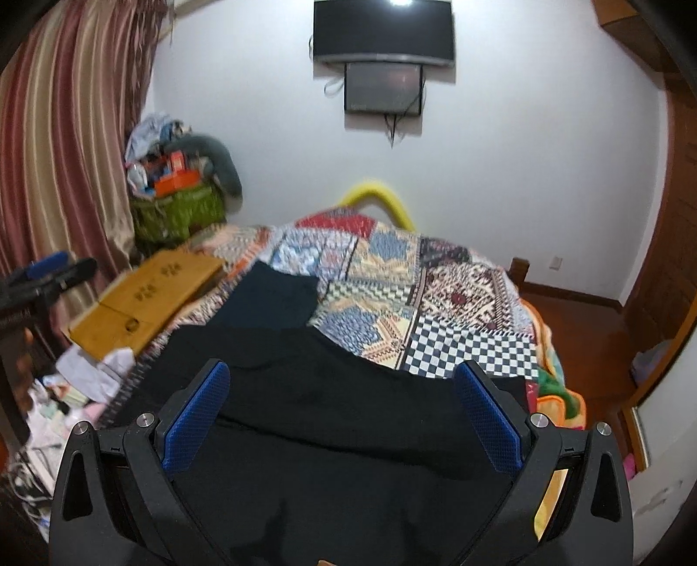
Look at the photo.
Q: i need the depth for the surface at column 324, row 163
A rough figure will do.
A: 56 inches.
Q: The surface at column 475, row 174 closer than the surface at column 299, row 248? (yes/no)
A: No.
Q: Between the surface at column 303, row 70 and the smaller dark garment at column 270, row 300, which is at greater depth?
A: The surface at column 303, row 70.
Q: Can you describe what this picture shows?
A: It shows a bedroom seen from above a gripper with two blue-padded fingers, with dark clothing spread on a bed covered in a colorful patchwork pattern and a screen mounted on the white wall behind.
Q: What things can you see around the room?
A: I can see a bed with a patterned cover, dark clothes, a wall-mounted screen, striped curtains, a yellow curved tube, a green bag and a brown folded board or box.
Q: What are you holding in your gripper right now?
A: Nothing that I can see.
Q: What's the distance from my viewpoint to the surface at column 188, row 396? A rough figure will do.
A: 3 inches.
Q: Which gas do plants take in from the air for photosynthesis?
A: Carbon dioxide
